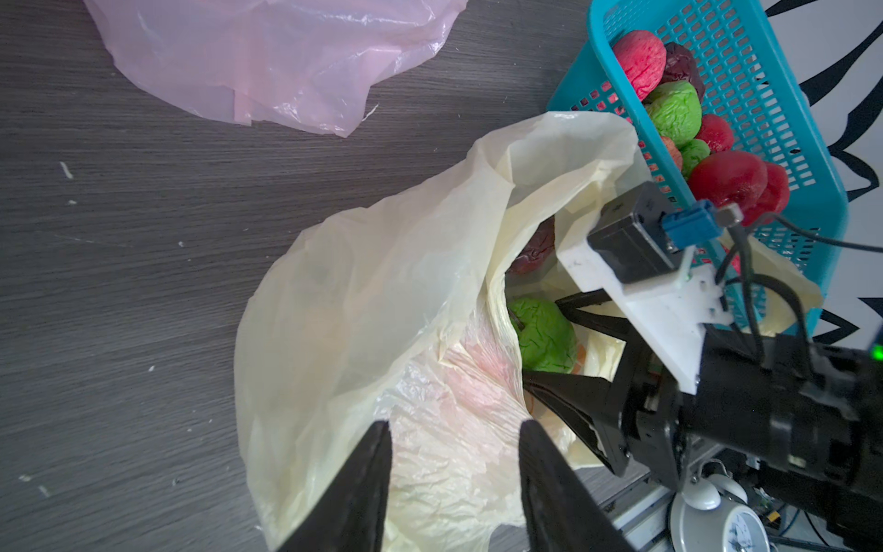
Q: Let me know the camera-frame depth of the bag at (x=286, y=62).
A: about 18.4 cm
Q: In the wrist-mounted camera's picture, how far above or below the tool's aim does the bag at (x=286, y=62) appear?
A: up: 10.7 cm
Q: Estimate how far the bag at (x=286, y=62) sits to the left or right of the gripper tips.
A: left: 9.6 cm
